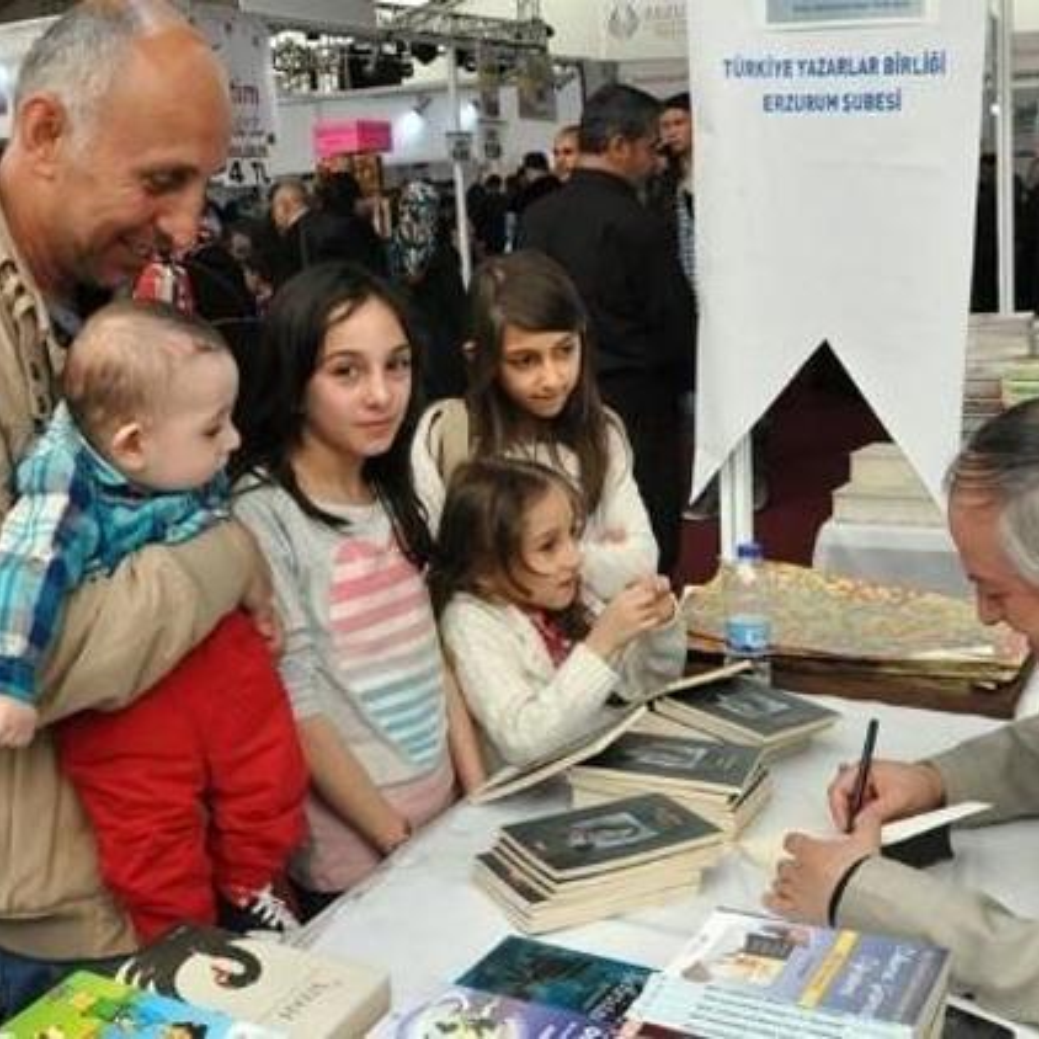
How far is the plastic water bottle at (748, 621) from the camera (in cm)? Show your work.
Endpoints: (749, 540), (749, 677)
True size: about 22.7 cm
Apparent size = 677 - 540 = 137 px
Focal length: about 1440 px
Depth = focal length * true size / apparent size = 1440 * 22.7 / 137 = 238.6 cm
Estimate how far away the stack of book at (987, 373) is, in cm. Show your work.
Endpoints: (974, 313), (967, 435)
True size: about 30.0 cm
Apparent size = sqrt((974 - 967)^2 + (435 - 313)^2) = 122 px
Depth = focal length * true size / apparent size = 1440 * 30.0 / 122 = 354.1 cm
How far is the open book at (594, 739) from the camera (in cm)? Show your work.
Endpoints: (472, 802), (737, 661)
True size: about 37.3 cm
Apparent size = sqrt((737 - 472)^2 + (802 - 661)^2) = 300 px
Depth = focal length * true size / apparent size = 1440 * 37.3 / 300 = 179.0 cm
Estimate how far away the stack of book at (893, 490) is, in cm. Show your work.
Endpoints: (831, 513), (944, 513)
True size: about 25.1 cm
Apparent size = 944 - 831 = 113 px
Depth = focal length * true size / apparent size = 1440 * 25.1 / 113 = 319.9 cm
